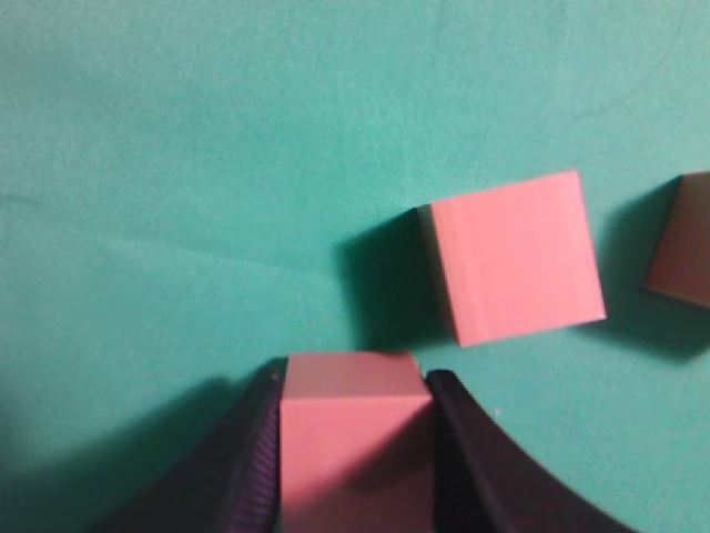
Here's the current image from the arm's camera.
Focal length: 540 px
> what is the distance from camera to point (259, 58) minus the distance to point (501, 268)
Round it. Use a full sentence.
Point (259, 58) is more remote from the camera than point (501, 268) by 1 inch.
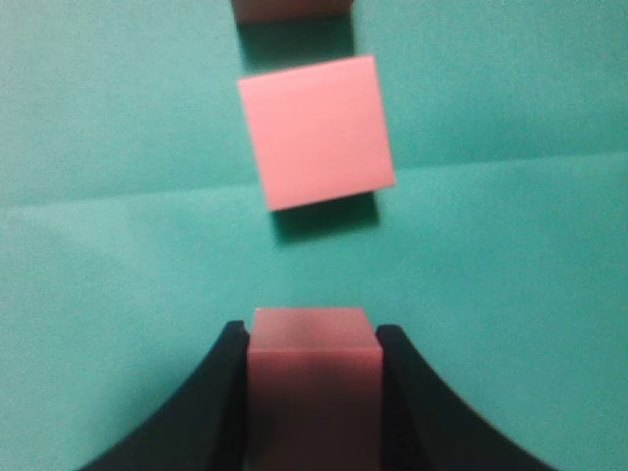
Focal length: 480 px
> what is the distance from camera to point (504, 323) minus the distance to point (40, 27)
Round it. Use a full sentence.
Point (504, 323) is more remote from the camera than point (40, 27) by 1 inch.
